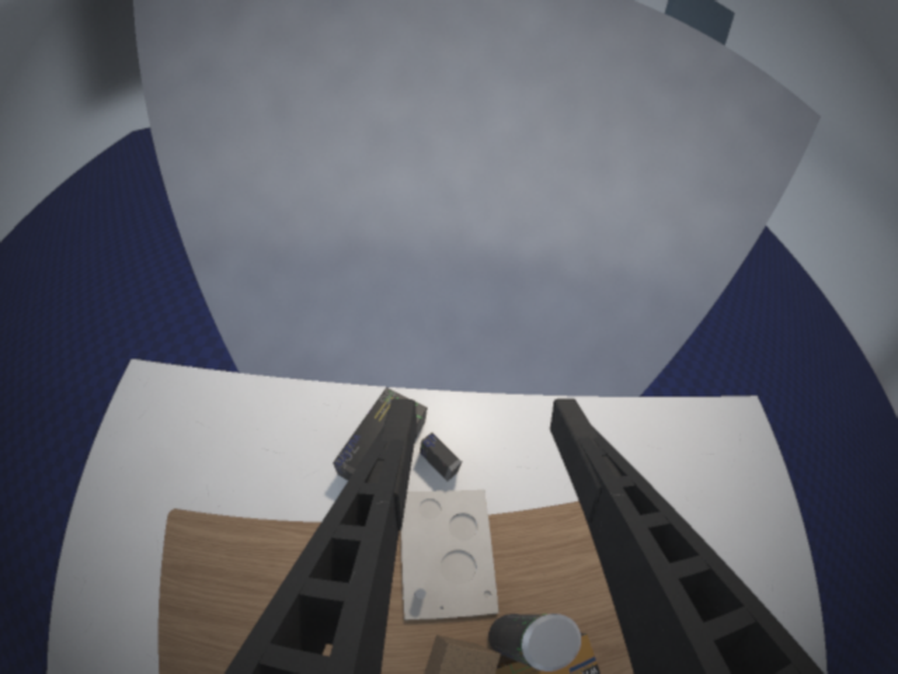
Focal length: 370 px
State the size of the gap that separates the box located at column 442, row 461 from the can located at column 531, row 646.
18.3 centimetres
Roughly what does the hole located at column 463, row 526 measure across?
3.5 centimetres
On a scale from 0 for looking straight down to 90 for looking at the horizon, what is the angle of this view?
42°
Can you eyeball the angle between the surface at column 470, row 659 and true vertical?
90°
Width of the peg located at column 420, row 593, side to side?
1.2 centimetres
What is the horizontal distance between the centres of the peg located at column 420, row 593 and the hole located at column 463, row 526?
9.8 centimetres
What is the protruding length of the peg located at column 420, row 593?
2.5 centimetres
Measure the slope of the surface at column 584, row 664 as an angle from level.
0°
